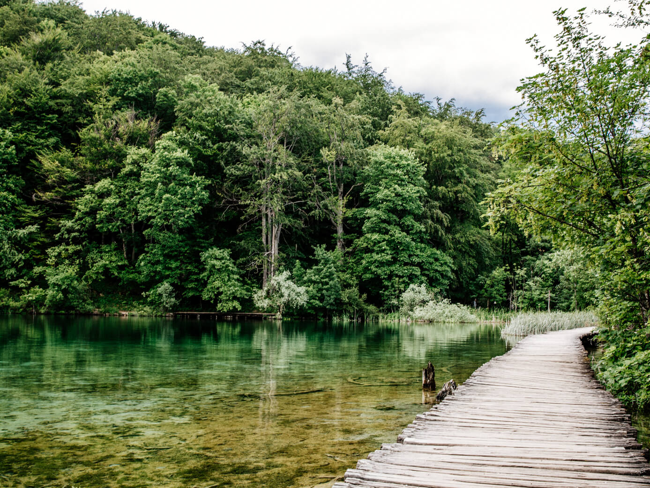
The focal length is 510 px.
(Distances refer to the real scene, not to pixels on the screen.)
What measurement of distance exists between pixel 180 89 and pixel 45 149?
35.8ft

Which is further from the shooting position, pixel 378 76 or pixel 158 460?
pixel 378 76

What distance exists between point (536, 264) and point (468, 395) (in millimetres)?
33547

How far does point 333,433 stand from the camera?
6645 mm

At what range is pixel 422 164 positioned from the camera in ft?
128

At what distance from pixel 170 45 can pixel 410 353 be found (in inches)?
1620

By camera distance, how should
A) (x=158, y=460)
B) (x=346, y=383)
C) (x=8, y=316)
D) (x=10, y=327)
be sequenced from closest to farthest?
(x=158, y=460)
(x=346, y=383)
(x=10, y=327)
(x=8, y=316)

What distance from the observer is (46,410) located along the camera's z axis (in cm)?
749

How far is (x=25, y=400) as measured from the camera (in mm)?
8090

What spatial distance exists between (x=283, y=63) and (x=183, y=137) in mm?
18391

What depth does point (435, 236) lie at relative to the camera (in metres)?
39.0

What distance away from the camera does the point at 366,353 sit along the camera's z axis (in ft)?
50.4

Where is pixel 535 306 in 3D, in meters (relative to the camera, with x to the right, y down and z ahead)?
(15.81, 4.70, 38.45)

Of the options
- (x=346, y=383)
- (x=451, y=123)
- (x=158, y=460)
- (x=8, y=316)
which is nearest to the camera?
(x=158, y=460)

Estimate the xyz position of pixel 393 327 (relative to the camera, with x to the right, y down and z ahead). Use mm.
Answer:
(3802, 4631, 28286)

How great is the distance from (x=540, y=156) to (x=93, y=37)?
1953 inches

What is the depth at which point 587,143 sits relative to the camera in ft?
25.5

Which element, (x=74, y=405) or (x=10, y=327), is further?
(x=10, y=327)

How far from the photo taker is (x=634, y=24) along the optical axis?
24.6ft

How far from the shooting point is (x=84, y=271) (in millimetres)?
34737

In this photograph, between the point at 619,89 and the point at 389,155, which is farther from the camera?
the point at 389,155

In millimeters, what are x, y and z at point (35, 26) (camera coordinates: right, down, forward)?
(-25404, -19043, 43875)

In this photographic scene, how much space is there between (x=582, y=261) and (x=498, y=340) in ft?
24.5
